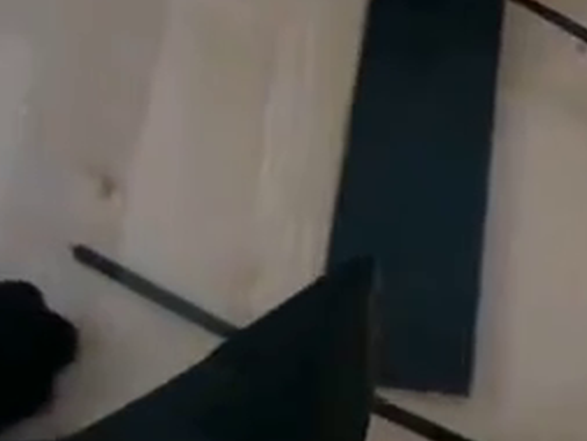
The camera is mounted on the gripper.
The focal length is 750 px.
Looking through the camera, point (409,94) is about 0.26 metres away.
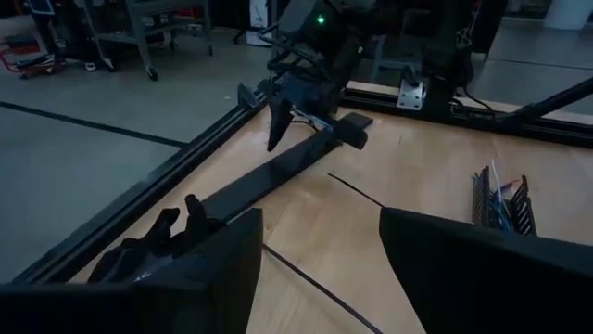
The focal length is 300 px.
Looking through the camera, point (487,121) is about 0.59 metres away.
